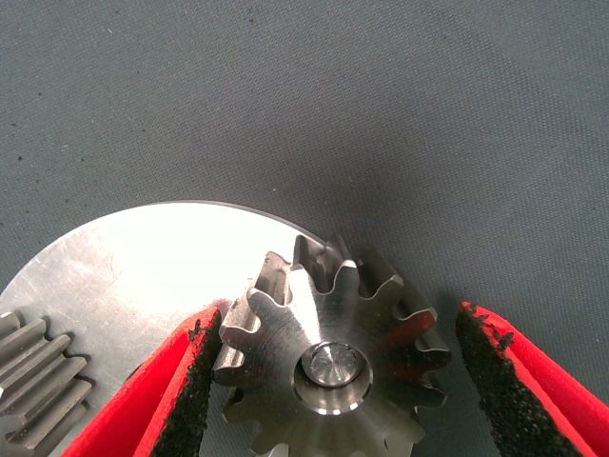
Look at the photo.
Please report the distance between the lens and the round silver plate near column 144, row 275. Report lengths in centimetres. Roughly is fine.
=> about 10 cm
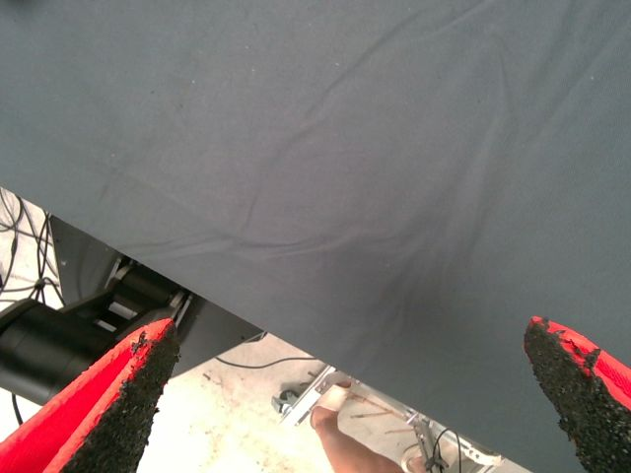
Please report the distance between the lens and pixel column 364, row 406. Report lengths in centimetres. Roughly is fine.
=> about 129 cm
